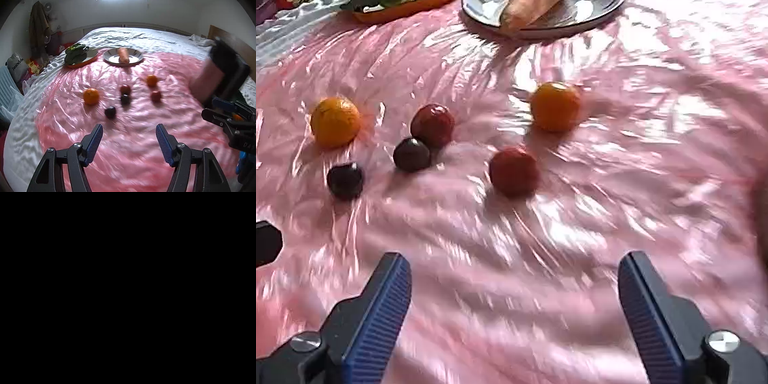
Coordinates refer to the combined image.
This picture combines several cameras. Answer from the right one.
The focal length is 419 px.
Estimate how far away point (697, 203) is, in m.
0.241
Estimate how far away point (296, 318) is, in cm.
20.7
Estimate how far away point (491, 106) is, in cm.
33.6
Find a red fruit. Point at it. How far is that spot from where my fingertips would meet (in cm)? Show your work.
Where the fingertips would meet: at (517, 265), depth ≈ 12.9 cm
Red fruit: at (514, 171), depth ≈ 26.2 cm
Forward = object depth − fingertip depth = 26.2 − 12.9 = 13.3 cm
Right of the fingertips ≈ -0.1 cm
Down from the fingertips ≈ -2.3 cm
Total distance = √(forward² + right² + down²) = √(13.3² + (-0.1)² + (-2.3)²) = 13.5 cm
